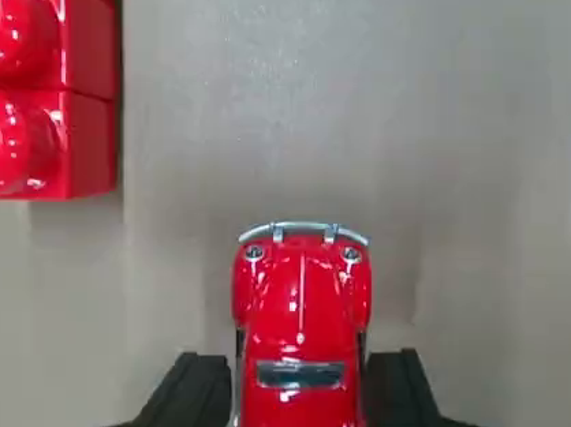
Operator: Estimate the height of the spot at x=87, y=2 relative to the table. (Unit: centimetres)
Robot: 2.4 centimetres
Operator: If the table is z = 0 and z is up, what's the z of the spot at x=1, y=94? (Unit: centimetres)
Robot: 4.8 centimetres
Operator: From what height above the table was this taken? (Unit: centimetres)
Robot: 18.6 centimetres
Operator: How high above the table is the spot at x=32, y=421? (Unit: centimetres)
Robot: 0.0 centimetres
